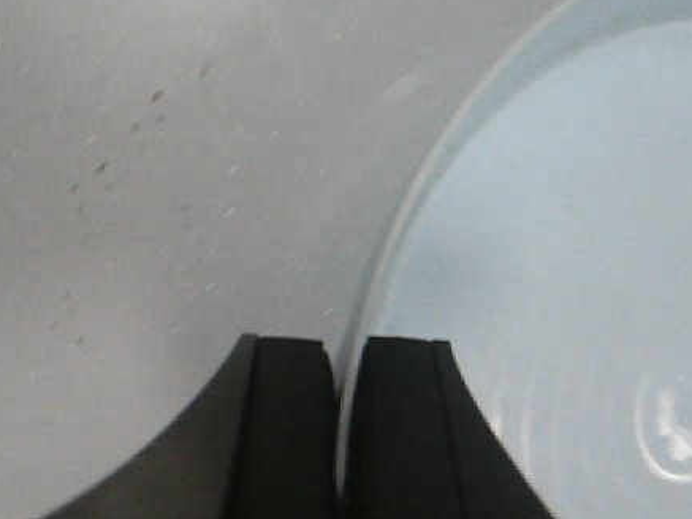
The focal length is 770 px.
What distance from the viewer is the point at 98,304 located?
6.52 inches

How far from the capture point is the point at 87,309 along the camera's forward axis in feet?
0.542

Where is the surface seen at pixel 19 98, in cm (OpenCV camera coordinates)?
(-6.7, -3.3, 15.8)

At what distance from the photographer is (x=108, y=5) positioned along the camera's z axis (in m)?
0.158

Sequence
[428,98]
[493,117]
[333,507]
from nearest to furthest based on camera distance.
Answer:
[333,507] < [493,117] < [428,98]

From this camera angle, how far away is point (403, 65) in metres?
0.168

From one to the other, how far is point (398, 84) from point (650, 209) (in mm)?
59

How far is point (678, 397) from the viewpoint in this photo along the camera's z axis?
0.551ft

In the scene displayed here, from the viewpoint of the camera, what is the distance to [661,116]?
0.524ft

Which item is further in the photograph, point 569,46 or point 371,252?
point 371,252

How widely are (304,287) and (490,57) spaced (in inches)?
2.58

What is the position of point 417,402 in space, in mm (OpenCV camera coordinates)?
(9, 18, 101)

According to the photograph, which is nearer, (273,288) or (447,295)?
(447,295)

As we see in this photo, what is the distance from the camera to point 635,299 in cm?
16.3

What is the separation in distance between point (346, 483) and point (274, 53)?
0.334ft

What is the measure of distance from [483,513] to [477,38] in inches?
4.62

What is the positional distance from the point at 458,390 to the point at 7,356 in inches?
4.09

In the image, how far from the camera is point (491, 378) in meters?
0.154

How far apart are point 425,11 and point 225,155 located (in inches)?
2.11

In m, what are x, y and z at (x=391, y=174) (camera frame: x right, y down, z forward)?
(0.010, -0.019, 0.171)

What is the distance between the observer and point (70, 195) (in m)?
0.162

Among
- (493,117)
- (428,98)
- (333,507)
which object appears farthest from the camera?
(428,98)
